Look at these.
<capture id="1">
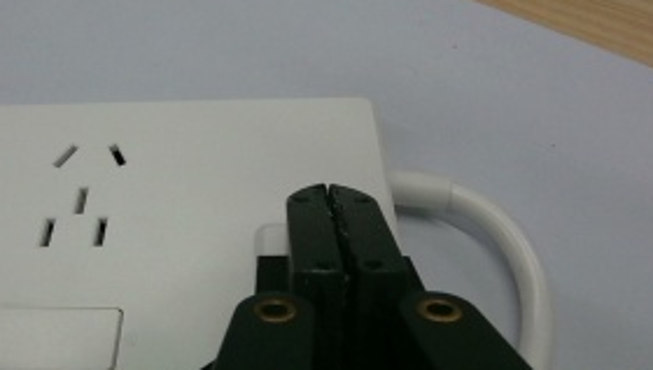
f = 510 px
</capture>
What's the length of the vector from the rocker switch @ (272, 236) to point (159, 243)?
Looks like 2.6 centimetres.
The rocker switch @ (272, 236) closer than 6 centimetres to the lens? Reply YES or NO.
NO.
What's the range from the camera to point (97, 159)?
Estimated at 12.7 centimetres.
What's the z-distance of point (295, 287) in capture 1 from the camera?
Its depth is about 7.7 centimetres.
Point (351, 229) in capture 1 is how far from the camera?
Its depth is about 8.5 centimetres.
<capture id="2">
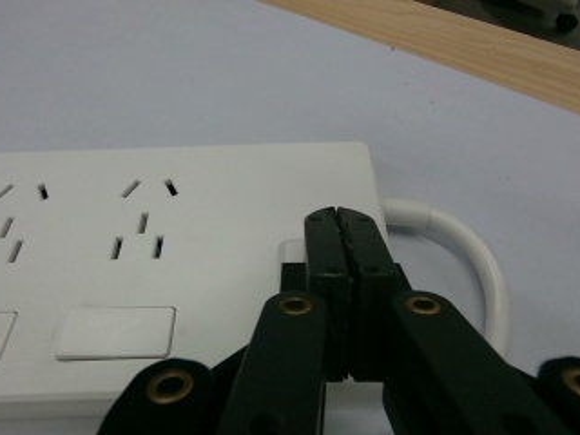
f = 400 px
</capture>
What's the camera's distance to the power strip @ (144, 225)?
It's roughly 12.7 centimetres from the lens.
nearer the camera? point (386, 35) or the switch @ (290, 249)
The switch @ (290, 249).
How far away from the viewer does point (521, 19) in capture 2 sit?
Depth: 136.3 centimetres.
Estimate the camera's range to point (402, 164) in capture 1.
16.3 centimetres from the camera.
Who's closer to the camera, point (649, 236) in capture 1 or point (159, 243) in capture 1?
Point (159, 243) in capture 1, it seems.
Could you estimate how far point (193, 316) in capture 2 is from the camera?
10.7 centimetres from the camera.
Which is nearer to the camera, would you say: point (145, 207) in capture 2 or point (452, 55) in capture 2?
point (145, 207) in capture 2
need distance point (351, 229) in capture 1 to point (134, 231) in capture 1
About 5.7 centimetres, straight-line.
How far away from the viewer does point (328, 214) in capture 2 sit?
10.9 centimetres.
